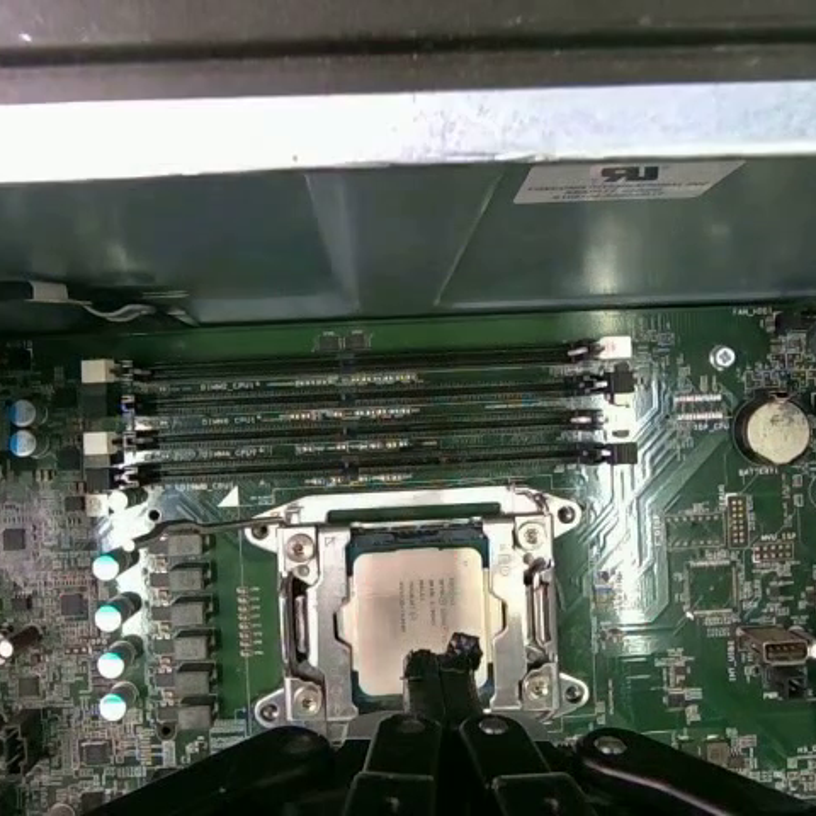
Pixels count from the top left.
the round coin cell battery at <774, 425> breadth:
2 cm
straight-line distance the green motherboard at <672, 510> to the cpu at <425, 595>:
8 cm
